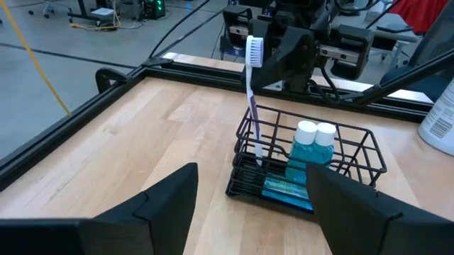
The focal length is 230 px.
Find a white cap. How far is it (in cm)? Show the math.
Position in the image: (306, 129)
Edges: (302, 143), (309, 121)
Size in the image = √((309 − 302)² + (143 − 121)²) = 23 px
True size ≈ 2.8 cm
Depth = focal length × true size ÷ size in the image = 230 × 2.8 ÷ 23 = 28.0 cm
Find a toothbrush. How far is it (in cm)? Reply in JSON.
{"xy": [254, 42], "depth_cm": 22.5}
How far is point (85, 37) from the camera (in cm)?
336.7
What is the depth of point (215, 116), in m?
0.448
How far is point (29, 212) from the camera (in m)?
0.263
